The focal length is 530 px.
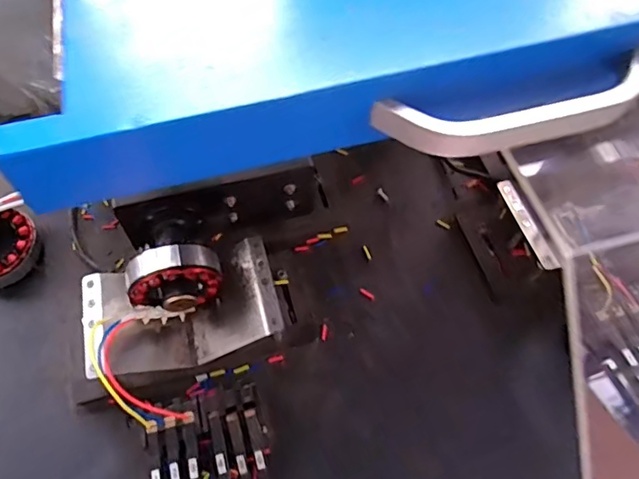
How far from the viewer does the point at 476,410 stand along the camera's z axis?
526 millimetres

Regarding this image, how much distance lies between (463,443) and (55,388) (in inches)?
15.27

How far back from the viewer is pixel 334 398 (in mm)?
531

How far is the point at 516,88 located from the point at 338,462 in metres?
0.362

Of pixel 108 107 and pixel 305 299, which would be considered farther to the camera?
pixel 305 299

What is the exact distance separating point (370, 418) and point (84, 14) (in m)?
0.426

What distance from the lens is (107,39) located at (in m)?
0.247

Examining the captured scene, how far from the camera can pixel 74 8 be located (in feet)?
0.797

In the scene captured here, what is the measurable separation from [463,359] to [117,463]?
13.43 inches

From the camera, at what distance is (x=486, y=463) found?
1.662 feet

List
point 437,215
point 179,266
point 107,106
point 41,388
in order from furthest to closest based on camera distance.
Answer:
point 437,215 > point 41,388 > point 179,266 > point 107,106

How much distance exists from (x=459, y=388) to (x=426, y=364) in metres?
0.036

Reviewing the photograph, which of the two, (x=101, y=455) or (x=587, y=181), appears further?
(x=587, y=181)

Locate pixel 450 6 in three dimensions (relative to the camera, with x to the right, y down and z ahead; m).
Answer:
(0.079, -0.143, 0.315)

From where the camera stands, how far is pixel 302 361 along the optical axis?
0.542 meters

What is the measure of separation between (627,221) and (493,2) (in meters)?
0.327

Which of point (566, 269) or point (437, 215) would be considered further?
point (437, 215)

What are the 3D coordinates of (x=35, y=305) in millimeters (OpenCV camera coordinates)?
(-305, 68, 550)

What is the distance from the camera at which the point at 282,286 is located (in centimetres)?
56.0

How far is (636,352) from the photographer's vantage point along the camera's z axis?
0.519m

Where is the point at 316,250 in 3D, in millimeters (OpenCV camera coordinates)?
(-6, 9, 594)

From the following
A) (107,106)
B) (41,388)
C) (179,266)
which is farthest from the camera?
(41,388)

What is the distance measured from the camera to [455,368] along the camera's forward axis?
54.3 centimetres
